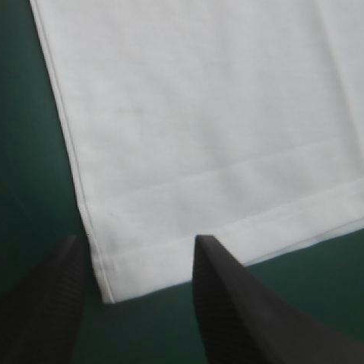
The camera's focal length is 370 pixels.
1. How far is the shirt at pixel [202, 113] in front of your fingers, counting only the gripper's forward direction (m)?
0.095 metres.
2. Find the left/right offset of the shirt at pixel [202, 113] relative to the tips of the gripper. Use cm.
3.3 centimetres to the right.
